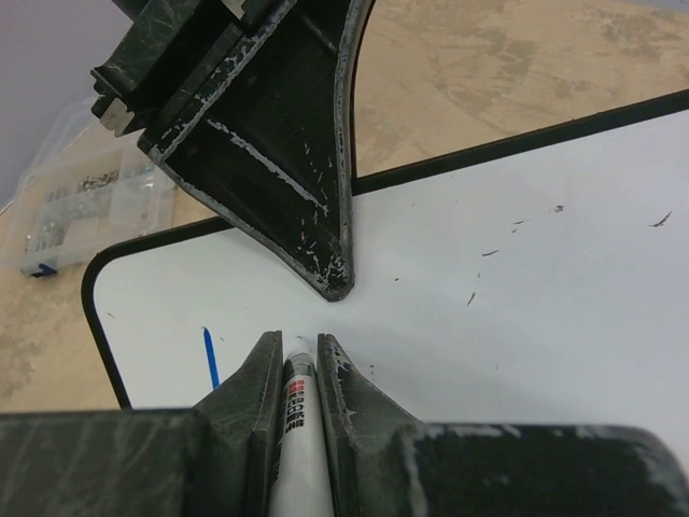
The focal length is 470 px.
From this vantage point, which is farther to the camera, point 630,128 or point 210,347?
point 210,347

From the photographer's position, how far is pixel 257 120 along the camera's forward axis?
0.14 m

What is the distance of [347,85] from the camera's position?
13.5 cm

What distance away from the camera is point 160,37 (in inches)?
4.57

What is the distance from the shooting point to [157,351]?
19.4 centimetres

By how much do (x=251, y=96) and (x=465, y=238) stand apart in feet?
0.28

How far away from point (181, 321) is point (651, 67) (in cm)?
44.4

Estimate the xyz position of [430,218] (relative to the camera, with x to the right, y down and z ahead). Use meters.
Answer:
(0.029, -0.014, 0.167)

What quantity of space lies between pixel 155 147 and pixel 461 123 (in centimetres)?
36.0

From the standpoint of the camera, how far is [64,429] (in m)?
0.03

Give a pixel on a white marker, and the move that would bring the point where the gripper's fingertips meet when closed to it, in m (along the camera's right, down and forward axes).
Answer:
[296,414], offset (0.003, 0.003, -0.053)

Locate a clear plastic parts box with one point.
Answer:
(75,198)

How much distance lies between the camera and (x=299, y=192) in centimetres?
15.3

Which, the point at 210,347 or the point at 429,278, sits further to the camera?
the point at 210,347

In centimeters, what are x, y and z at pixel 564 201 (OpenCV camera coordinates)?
(7.1, -1.8, 15.7)

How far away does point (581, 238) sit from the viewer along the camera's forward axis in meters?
0.16

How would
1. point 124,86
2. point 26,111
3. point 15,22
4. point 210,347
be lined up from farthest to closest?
point 26,111 → point 15,22 → point 210,347 → point 124,86

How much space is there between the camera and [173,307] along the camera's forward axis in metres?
0.19

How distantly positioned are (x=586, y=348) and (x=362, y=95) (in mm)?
397
